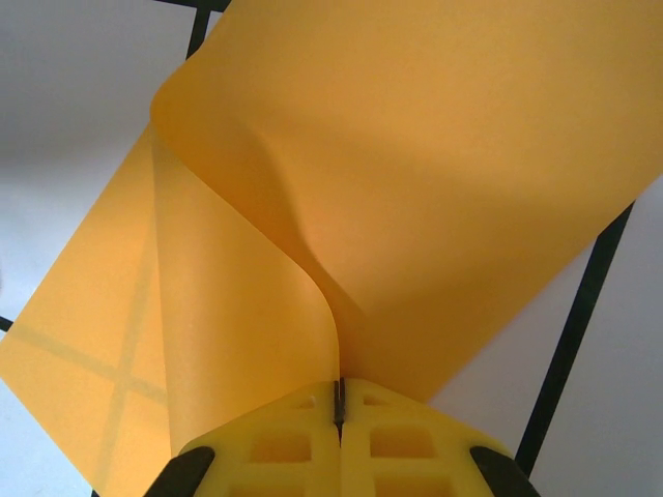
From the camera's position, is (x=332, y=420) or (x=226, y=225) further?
(x=226, y=225)

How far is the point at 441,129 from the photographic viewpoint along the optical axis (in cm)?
8.5

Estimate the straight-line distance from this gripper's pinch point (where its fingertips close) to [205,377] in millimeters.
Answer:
34

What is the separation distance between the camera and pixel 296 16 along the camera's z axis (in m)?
0.092

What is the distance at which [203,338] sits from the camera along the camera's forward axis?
0.328 ft

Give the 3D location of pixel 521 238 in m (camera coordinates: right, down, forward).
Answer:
(0.039, -0.003, 0.083)

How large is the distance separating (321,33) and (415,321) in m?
0.067

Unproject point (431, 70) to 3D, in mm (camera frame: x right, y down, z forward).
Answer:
(21, -38, 85)

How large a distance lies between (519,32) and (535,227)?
39 millimetres

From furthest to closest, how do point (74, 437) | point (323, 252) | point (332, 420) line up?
point (74, 437), point (323, 252), point (332, 420)

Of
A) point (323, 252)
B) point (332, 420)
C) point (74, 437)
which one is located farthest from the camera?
point (74, 437)

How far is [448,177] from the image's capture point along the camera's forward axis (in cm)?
8.6

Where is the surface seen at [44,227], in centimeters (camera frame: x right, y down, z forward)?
(-8.2, -0.7, 11.5)

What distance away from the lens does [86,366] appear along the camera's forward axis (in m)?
0.114

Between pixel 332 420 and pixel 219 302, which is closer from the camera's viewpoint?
pixel 332 420

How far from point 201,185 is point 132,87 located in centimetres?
3.4

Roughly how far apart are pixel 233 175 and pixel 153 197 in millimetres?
24

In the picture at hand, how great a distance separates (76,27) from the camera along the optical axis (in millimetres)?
108

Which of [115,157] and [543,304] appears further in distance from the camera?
[115,157]

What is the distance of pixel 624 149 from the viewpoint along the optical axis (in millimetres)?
77

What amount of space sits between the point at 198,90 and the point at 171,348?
65mm

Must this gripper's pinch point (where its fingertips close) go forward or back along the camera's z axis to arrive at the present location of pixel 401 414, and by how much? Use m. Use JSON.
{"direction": "back", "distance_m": 0.020}

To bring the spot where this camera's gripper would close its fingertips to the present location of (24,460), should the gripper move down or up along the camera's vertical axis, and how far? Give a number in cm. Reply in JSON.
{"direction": "down", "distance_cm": 2.9}

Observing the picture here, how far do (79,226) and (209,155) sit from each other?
0.046m

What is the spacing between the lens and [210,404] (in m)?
0.101

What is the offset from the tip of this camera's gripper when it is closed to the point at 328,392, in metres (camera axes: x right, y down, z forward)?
(-0.003, -0.006, -0.011)

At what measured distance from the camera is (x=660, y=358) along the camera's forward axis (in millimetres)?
78
